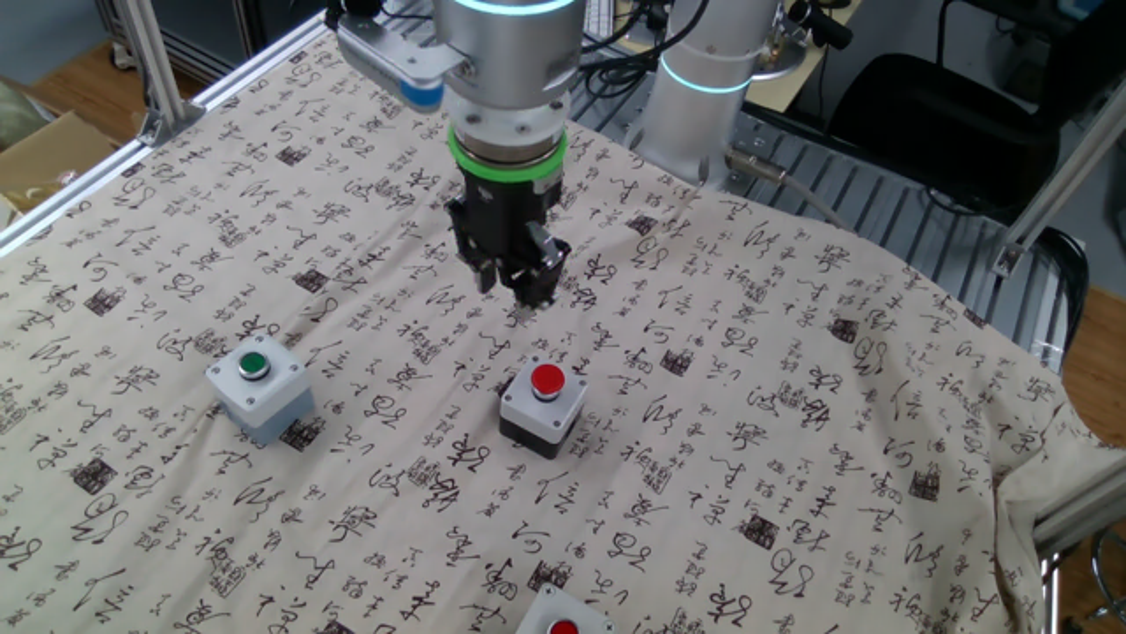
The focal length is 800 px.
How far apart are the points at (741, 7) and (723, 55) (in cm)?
6.3
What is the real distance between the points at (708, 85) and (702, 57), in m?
0.041
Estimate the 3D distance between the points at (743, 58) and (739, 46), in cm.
2.2
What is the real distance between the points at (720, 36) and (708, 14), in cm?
2.9
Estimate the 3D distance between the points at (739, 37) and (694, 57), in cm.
6.0
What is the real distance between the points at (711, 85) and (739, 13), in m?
0.101
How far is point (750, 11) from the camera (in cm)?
93.4
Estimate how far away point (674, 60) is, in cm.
101.6
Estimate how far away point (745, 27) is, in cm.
95.0
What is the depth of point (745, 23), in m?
0.946
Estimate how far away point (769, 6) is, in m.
0.941
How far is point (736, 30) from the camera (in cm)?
95.2
